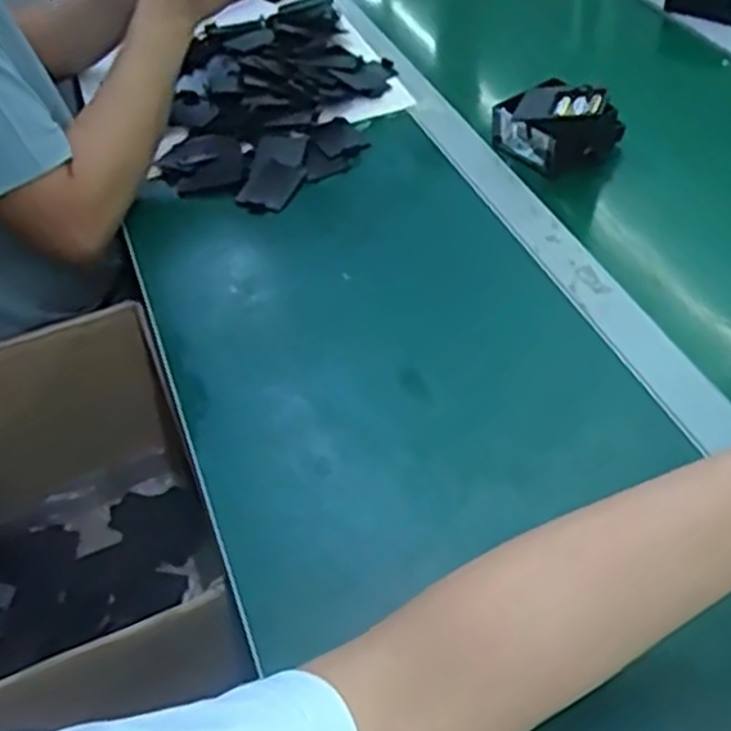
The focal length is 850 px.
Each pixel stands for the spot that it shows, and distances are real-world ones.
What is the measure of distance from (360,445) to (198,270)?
0.242 meters

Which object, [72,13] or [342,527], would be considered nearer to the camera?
[342,527]

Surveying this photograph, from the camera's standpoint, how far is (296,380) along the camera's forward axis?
600mm

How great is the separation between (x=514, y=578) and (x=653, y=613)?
0.217 ft

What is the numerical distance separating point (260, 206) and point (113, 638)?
390 mm

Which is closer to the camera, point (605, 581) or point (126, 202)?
point (605, 581)

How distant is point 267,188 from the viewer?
788 mm

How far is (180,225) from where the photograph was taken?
757mm

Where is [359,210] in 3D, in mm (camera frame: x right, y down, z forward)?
(-4, -132, 738)

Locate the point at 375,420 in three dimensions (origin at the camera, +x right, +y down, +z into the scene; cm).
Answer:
(0.7, 3.7, 56.5)

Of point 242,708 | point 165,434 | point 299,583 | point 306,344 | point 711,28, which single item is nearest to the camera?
point 242,708

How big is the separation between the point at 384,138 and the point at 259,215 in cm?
17.0

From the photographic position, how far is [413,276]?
2.153 feet

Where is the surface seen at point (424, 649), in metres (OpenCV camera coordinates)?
(0.026, 0.125, 0.371)

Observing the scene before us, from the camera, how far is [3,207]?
0.698m

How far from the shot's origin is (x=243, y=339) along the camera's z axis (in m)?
0.651

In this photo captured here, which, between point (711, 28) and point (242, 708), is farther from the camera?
point (711, 28)

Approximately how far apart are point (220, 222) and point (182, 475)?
27.3cm

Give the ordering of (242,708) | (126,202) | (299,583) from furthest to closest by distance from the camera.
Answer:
(126,202)
(299,583)
(242,708)

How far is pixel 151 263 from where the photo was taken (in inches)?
28.83

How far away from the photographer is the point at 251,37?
1.002 meters

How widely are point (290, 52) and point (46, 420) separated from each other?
47.4 centimetres

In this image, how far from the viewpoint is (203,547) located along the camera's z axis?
815mm
